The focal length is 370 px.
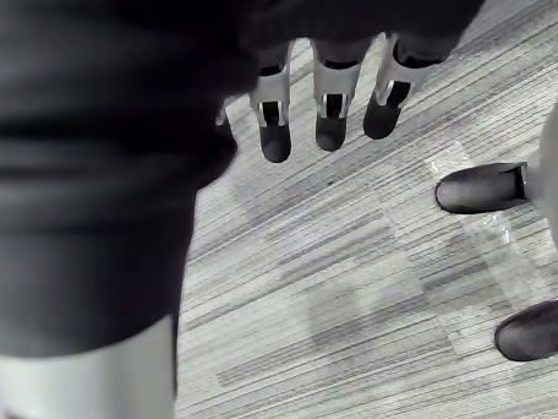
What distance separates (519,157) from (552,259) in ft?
0.511

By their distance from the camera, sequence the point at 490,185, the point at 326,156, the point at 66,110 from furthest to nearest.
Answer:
the point at 326,156 > the point at 490,185 > the point at 66,110

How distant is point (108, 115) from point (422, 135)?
616 millimetres

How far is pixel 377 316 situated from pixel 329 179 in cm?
25.6

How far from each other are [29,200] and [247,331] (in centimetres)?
76.6

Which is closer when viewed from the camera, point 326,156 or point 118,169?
point 118,169

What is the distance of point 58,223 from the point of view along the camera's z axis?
43 mm

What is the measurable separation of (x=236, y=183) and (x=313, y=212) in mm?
176

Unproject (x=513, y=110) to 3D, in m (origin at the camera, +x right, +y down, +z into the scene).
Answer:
(0.345, -0.145, 0.543)

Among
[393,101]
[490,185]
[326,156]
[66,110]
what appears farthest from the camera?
[326,156]

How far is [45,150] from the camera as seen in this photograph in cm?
4.0

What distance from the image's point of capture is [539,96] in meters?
0.530

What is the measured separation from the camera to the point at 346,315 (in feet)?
2.183

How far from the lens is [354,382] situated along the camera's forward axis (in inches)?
26.32

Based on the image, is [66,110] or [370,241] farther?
[370,241]

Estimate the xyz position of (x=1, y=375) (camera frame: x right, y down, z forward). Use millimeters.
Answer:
(-38, 23, 50)

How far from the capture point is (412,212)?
0.606 meters

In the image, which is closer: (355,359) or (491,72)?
(491,72)

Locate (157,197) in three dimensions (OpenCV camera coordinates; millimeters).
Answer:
(-15, -1, 47)

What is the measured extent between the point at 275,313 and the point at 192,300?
20.6 cm

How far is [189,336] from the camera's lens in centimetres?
83.0

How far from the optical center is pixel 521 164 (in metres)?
0.537

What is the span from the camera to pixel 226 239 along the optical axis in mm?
770
